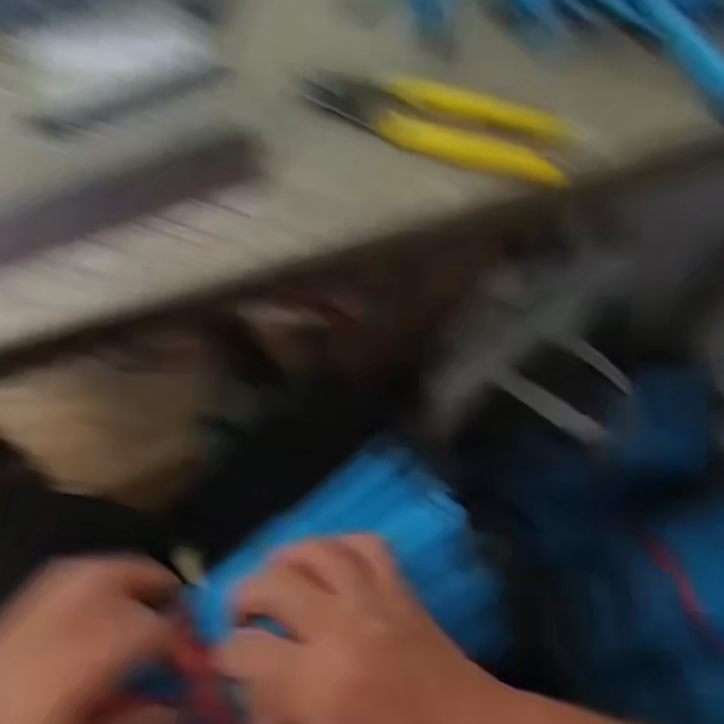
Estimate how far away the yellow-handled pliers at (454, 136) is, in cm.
38.1
